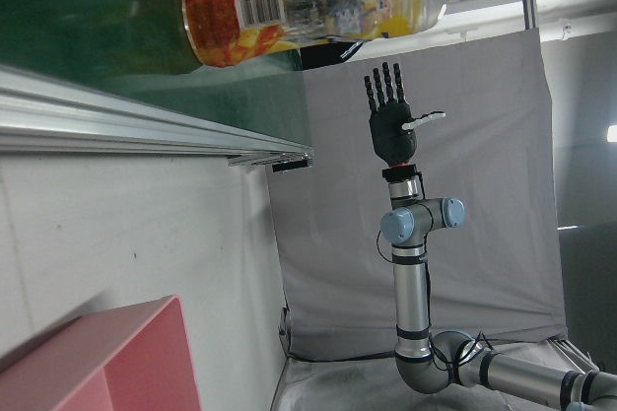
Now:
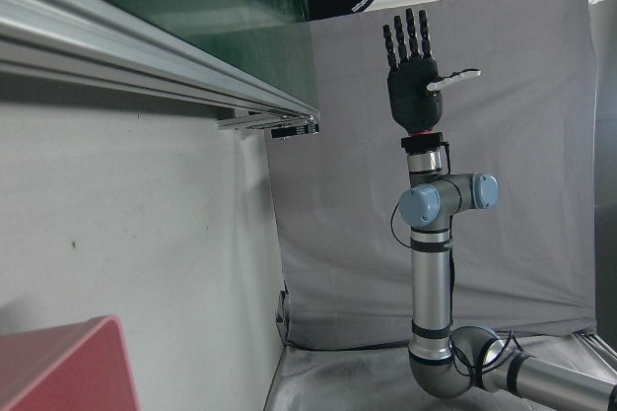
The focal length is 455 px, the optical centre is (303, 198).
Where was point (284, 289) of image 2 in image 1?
[285, 306]
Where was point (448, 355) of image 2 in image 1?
[428, 353]
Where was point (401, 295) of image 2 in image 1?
[390, 309]
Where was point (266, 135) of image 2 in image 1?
[267, 169]
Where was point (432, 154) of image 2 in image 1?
[409, 182]
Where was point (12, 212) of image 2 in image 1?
[101, 231]
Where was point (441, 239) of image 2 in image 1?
[417, 253]
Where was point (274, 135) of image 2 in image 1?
[275, 169]
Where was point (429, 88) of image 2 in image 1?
[403, 127]
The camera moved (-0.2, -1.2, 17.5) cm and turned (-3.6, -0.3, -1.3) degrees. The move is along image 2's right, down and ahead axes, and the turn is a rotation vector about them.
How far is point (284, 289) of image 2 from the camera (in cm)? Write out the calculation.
Same point in image 1: (285, 306)
Lens distortion: small
Without the rotation = (285, 306) rotated by (3.6, 0.3, 1.3) degrees = (286, 276)
Disparity in y = 276 − 289 = -13 px
Pixels from centre = 276 − 198 = 78 px
Depth = (focal length × move down − pixels from centre × move ahead) ÷ disparity = (455 × (-1.2) − 78 × 17.5) ÷ (-13) = (-546 − 1365) ÷ (-13) = -1911 ÷ (-13) = 147.0 cm
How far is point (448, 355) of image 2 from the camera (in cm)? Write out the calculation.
Same point in image 1: (428, 353)
Lens distortion: small
Without the rotation = (428, 353) rotated by (3.6, 0.3, 1.3) degrees = (425, 325)
Disparity in y = 325 − 355 = -30 px
Pixels from centre = 325 − 198 = 127 px
Depth = (focal length × move down − pixels from centre × move ahead) ÷ disparity = (455 × (-1.2) − 127 × 17.5) ÷ (-30) = (-546 − 2222.5) ÷ (-30) = -2768.5 ÷ (-30) = 92.3 cm
